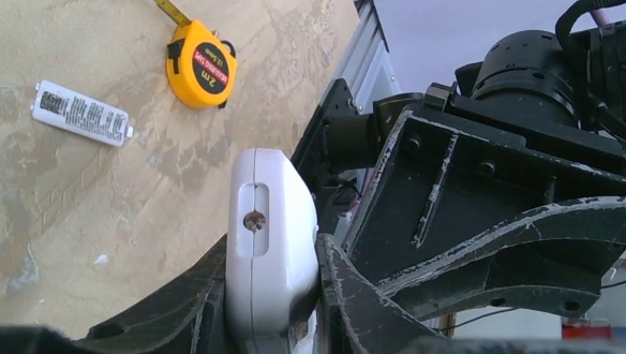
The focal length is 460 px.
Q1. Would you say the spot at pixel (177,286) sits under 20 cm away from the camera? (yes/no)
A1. Yes

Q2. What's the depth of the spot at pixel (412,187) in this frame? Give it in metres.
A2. Approximately 0.181 m

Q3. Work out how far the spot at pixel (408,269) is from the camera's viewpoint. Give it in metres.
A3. Approximately 0.157 m

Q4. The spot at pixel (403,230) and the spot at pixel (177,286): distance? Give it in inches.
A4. Approximately 3.7 in

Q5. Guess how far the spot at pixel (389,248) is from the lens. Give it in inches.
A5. Approximately 6.4 in

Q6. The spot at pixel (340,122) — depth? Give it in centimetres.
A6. Approximately 52.3 cm

